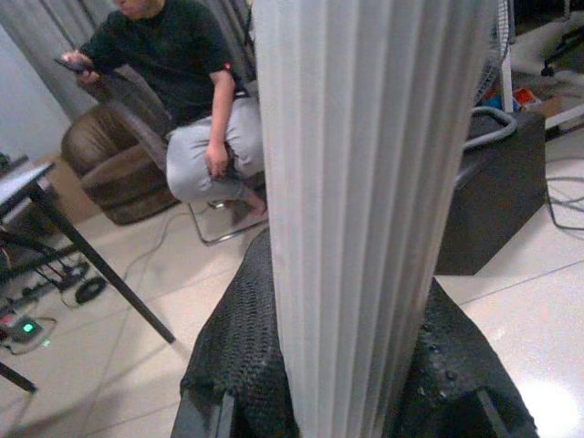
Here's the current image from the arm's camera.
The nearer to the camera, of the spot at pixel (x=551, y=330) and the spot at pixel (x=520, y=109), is the spot at pixel (x=551, y=330).
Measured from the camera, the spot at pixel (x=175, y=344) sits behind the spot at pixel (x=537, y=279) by 29.0 centimetres.
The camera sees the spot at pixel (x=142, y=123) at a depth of 138.7 centimetres.
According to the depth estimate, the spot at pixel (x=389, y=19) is 3.6 centimetres from the camera.
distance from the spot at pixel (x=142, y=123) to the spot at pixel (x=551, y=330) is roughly 142.0 centimetres
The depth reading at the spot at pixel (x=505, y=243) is 100.3 centimetres.
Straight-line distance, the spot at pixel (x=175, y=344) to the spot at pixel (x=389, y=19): 128.9 centimetres.
